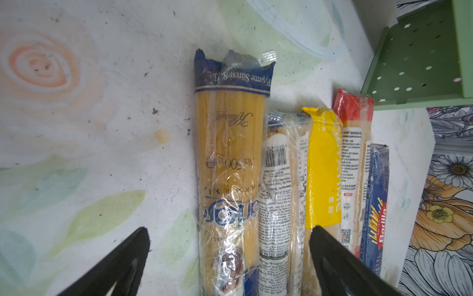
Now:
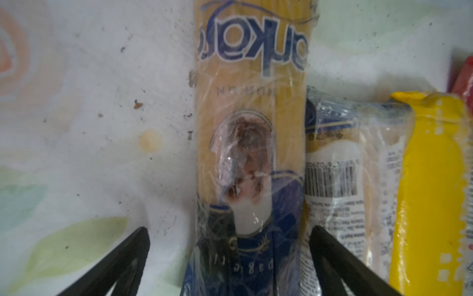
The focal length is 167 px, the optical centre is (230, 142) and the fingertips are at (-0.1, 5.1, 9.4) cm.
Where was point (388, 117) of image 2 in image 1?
[299, 121]
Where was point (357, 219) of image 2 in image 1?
[287, 177]
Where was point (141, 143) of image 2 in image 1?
[157, 137]
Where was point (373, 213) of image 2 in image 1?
[294, 174]
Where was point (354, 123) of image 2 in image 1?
[283, 124]
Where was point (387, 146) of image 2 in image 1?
[299, 137]
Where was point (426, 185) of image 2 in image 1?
[320, 159]
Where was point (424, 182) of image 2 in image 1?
[319, 157]
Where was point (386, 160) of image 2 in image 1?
[299, 144]
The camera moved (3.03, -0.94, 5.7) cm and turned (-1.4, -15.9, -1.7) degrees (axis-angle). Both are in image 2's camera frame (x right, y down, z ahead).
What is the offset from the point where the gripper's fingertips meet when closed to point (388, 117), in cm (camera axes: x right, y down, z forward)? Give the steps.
Same point in image 1: (299, 121)
Lens distortion: small
With the camera's turn undone = (299, 121) rotated by (1.4, 15.9, 1.7) degrees = (363, 116)
Disparity in x = 363 - 388 = -25 px
Pixels from centre = 363 - 230 = 133 px
Depth = (focal length * move right - pixels from centre * move ahead) / disparity = (167 * 3.03 - 133 * 5.7) / (-25) = (506.01 - 758.1) / (-25) = -252.09 / (-25) = 10.1 cm
Right of the camera = (x - centre x) * depth / focal length = (388 - 230) * 10.1 / 167 = 9.6 cm
Down from the camera = (y - centre y) * depth / focal length = (117 - 142) * 10.1 / 167 = -1.5 cm
From the fingertips = (right, down, depth) - fingertips = (9.6, -1.5, 10.1) - (-0.1, 5.1, 9.4) = (9.7, -6.6, 0.7) cm
Between the fingers? no
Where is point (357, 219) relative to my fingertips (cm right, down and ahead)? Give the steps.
Same point in image 1: (287, 177)
Lens distortion: small
With the camera's turn undone = (287, 177) rotated by (1.4, 15.9, 1.7) degrees = (344, 180)
Disparity in y = 180 - 219 = -39 px
Pixels from centre = 180 - 142 = 38 px
Depth = (focal length * move down - pixels from centre * move ahead) / disparity = (167 * (-0.94) - 38 * 5.7) / (-39) = (-156.98 - 216.6) / (-39) = -373.58 / (-39) = 9.6 cm
Right of the camera ~ 7.3 cm
Down from the camera ~ 4.2 cm
From the fingertips = (right, down, depth) - fingertips = (7.3, 4.2, 9.6) - (-0.1, 5.1, 9.4) = (7.4, -0.9, 0.2) cm
Between the fingers? no
